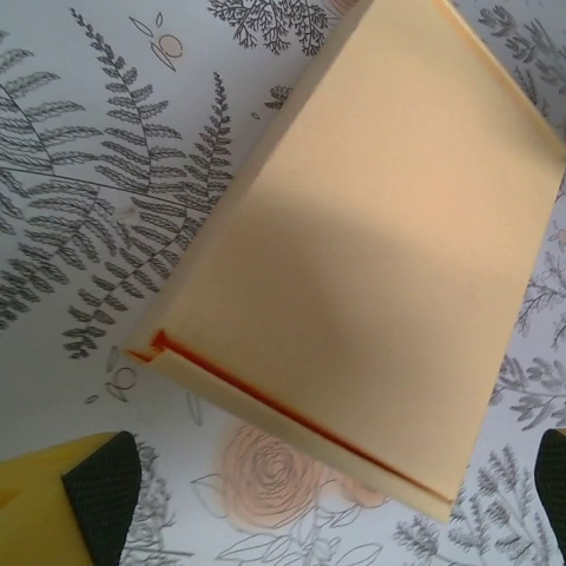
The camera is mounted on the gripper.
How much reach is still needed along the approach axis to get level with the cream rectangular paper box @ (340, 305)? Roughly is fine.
4 cm
